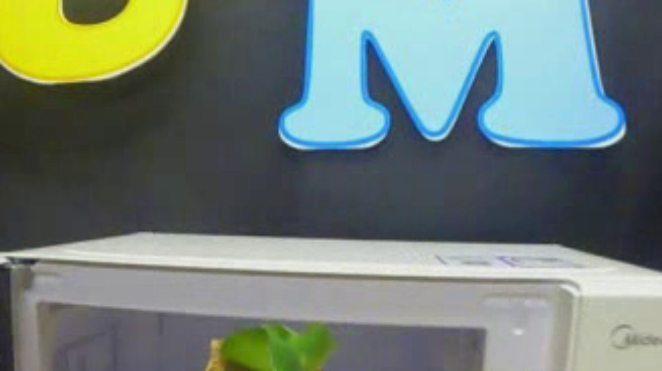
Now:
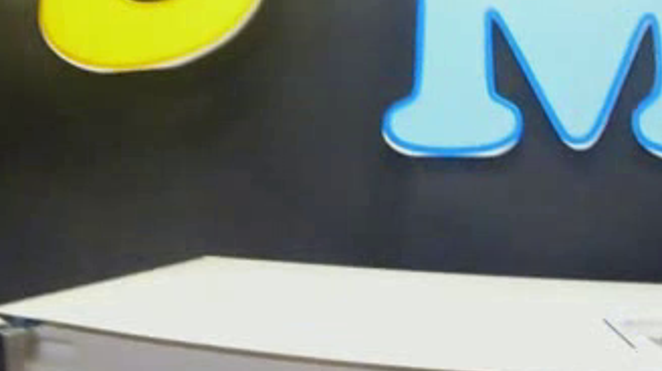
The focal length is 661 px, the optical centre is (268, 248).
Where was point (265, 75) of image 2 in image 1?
[181, 86]
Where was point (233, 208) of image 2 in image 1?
[155, 196]
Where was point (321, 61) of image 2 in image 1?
[228, 74]
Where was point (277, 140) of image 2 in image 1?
[191, 139]
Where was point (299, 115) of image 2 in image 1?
[209, 119]
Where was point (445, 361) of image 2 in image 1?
[314, 272]
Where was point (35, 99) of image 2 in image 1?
out of view
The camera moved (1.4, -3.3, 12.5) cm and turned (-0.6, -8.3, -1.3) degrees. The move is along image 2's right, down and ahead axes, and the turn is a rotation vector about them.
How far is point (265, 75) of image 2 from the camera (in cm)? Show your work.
Match in image 1: (181, 86)
Lens distortion: too large to triangulate
Depth by eye ≈ 56.0 cm
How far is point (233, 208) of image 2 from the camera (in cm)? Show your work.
Match in image 1: (155, 196)
Lens distortion: too large to triangulate
Depth by eye ≈ 57.9 cm
